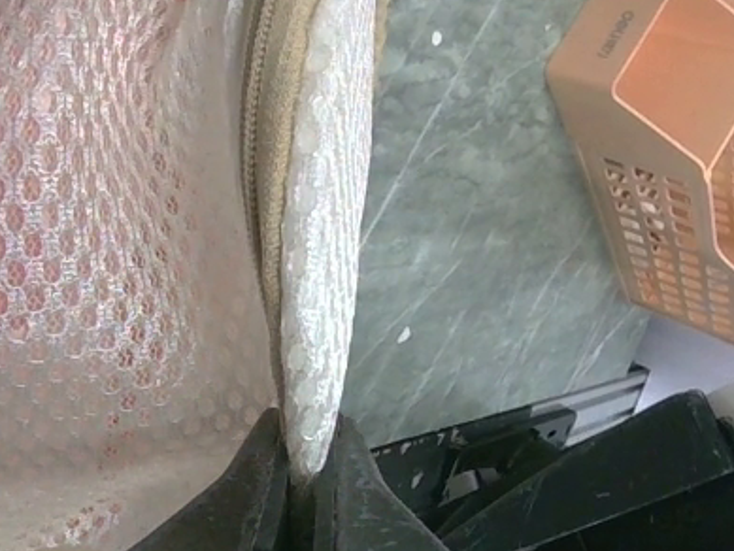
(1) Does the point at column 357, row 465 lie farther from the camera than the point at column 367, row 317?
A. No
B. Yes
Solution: A
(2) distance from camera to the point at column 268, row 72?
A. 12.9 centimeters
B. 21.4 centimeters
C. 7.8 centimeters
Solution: A
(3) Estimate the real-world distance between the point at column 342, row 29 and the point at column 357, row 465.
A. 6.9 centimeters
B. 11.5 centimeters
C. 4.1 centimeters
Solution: A
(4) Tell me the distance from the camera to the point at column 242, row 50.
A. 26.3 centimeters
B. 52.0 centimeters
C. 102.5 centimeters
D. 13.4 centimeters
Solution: D
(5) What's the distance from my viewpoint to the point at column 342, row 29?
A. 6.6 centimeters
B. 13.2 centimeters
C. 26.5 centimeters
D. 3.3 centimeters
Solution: B
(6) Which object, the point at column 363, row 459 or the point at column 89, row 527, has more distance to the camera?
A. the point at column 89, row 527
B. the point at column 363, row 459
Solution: A
